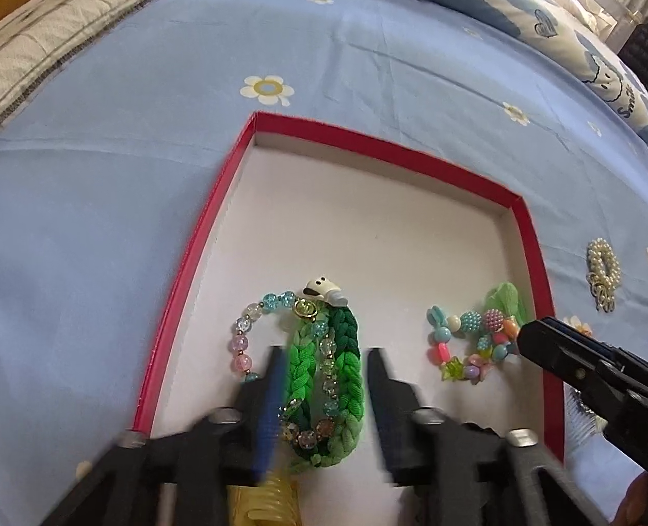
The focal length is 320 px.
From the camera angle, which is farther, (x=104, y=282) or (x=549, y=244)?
(x=549, y=244)

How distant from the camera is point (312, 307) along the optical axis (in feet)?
0.493

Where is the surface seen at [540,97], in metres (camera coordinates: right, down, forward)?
(0.377, -0.295, 0.405)

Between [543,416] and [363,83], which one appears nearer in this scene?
[543,416]

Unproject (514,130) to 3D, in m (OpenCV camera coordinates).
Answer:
(0.229, -0.163, 0.311)

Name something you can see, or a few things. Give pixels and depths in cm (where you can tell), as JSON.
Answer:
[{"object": "green braided band", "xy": [340, 365]}, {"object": "red-rimmed tray", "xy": [206, 226], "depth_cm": 15.1}, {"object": "pastel glass-bead bracelet", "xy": [250, 318]}, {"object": "yellow spiral clip", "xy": [265, 520], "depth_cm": 8.2}]

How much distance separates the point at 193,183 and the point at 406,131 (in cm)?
18.1

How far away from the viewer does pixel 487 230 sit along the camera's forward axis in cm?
22.1

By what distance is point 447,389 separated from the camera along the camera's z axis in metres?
0.155

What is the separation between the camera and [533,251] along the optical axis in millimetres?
195

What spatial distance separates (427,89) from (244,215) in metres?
0.259

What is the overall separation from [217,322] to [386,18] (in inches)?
20.19

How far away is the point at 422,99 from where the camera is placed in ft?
0.944

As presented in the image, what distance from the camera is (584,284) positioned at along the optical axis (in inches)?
8.91

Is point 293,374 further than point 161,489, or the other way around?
point 293,374

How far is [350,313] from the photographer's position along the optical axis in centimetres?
15.2

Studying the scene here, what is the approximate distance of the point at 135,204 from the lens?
0.556ft

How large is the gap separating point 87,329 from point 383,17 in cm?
55.2
